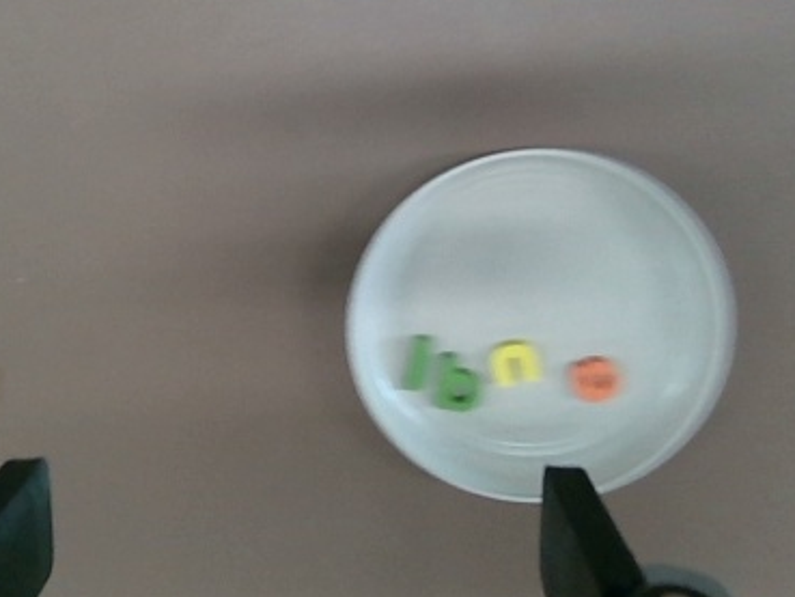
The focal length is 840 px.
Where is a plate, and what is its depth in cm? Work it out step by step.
Pixel: (541, 304)
Opposite edges: (347, 325), (733, 325)
Size in pixels = 733 - 347 = 386 px
Real size ~ 20.2 cm
Distance = focal length * real size / size in pixels = 840 * 20.2 / 386 = 44.0 cm
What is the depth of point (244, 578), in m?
0.52
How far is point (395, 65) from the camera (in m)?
0.45
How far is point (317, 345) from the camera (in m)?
0.48
